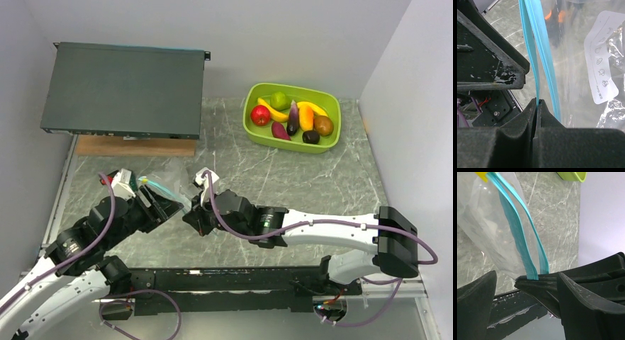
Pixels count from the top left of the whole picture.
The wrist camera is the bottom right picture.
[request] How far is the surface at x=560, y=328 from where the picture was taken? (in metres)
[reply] 0.692 metres.
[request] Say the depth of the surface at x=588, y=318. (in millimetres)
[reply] 67 millimetres.
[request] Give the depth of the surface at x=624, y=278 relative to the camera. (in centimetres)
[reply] 15.2 centimetres.
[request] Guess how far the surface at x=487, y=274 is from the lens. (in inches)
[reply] 4.9 inches.
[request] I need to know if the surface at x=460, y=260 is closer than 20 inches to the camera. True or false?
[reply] True.
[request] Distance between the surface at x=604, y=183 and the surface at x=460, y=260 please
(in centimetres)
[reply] 76.2 centimetres.
